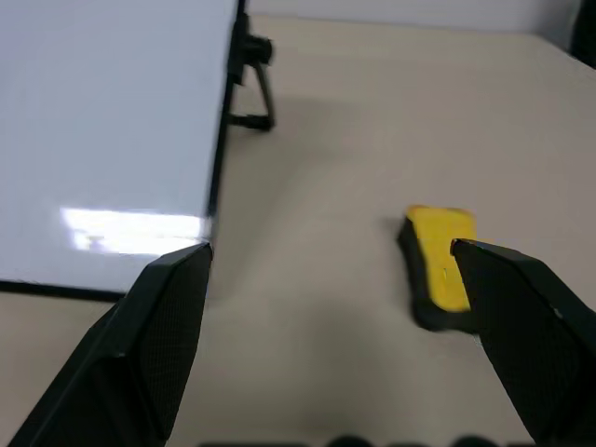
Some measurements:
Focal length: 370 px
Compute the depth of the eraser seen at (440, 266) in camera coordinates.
183 millimeters.
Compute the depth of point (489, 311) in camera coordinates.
85 millimeters.
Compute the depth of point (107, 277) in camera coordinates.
157 millimeters.
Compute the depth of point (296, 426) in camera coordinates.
135 millimeters.
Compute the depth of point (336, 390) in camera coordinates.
146 millimeters.
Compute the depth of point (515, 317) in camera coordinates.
74 millimeters.
